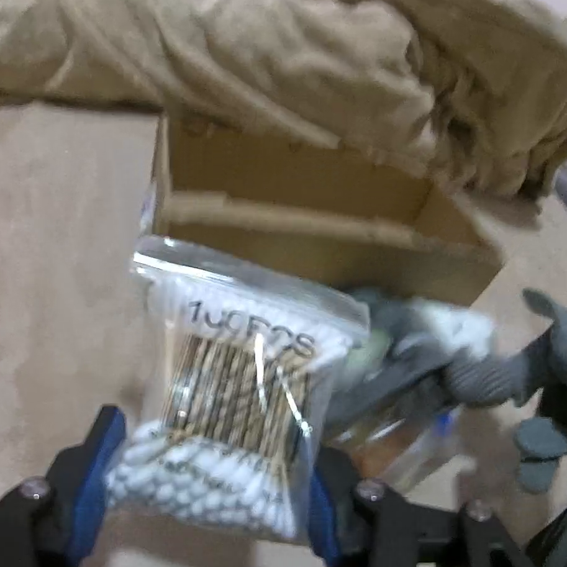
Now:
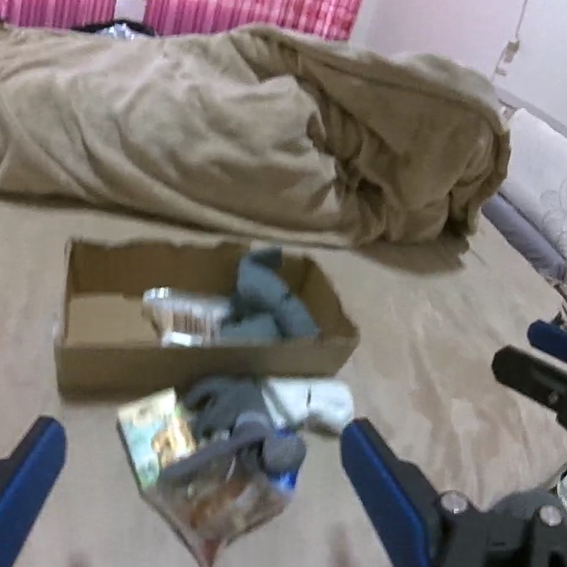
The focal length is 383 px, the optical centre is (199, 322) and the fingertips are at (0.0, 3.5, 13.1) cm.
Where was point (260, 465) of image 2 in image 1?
[445, 399]
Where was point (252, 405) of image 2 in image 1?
[414, 325]
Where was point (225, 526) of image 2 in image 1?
[392, 483]
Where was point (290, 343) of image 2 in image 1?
[441, 252]
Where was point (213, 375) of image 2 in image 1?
[363, 286]
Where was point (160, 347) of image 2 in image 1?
[307, 233]
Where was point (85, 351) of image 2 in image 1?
[205, 229]
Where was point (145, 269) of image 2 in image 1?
[252, 168]
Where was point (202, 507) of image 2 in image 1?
[366, 457]
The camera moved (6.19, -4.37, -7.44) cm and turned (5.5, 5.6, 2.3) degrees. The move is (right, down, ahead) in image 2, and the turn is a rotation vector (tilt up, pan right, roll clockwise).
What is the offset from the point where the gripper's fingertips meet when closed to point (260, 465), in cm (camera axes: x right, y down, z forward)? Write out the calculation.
Match in image 1: (445, 399)
Lens distortion: too large to triangulate
Estimated depth ≈ 23.9 cm
Right of the camera ≈ 4.0 cm
Down from the camera ≈ 9.5 cm
Offset = (right, down, depth) - fingertips = (4.0, 9.5, 23.9) - (0.0, 3.5, 13.1) = (4.0, 6.0, 10.8) cm
Between the fingers? no
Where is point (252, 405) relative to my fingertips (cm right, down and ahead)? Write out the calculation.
Match in image 1: (414, 325)
Lens distortion: too large to triangulate
Estimated depth ≈ 28.1 cm
Right of the camera = (x - centre x) · depth / focal length = (252 - 199) · 28.1 / 383 = 3.9 cm
Down from the camera = (y - centre y) · depth / focal length = (405 - 322) · 28.1 / 383 = 6.1 cm
Offset = (right, down, depth) - fingertips = (3.9, 6.1, 28.1) - (0.0, 3.5, 13.1) = (3.9, 2.6, 15.0) cm
Between the fingers? no
